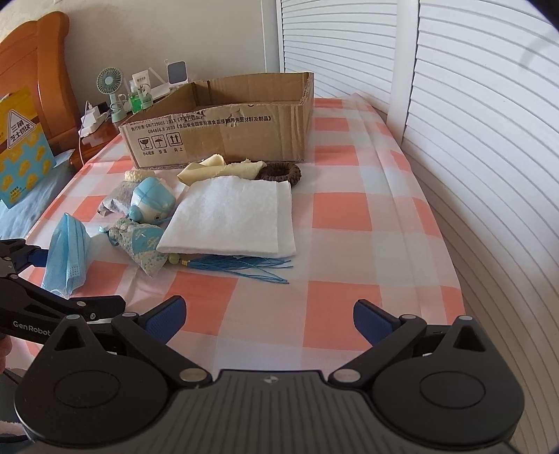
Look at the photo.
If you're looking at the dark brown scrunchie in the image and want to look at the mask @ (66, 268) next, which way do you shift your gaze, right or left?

left

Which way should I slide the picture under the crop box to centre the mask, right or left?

right

